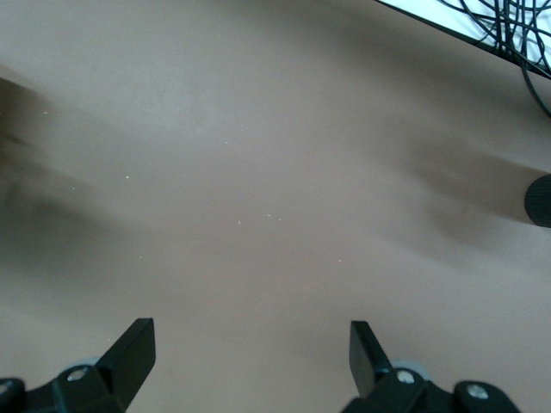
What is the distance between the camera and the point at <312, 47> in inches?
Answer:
22.9 in.
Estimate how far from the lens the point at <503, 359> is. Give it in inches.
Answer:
23.9 in.
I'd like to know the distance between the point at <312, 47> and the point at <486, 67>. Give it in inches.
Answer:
12.0 in.
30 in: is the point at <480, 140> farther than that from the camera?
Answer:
Nope.
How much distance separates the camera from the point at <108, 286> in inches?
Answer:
24.3 in.
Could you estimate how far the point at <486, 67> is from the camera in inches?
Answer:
22.6 in.
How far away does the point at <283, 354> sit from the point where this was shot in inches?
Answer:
24.3 in.
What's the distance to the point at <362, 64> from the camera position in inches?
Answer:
22.9 in.
